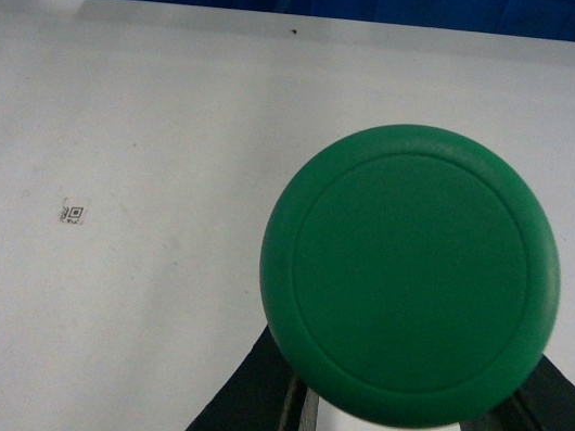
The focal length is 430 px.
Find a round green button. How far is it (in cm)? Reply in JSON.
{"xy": [411, 268], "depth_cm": 6.1}
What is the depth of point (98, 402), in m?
0.22
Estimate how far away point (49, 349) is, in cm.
23.7
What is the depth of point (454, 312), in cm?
6.0
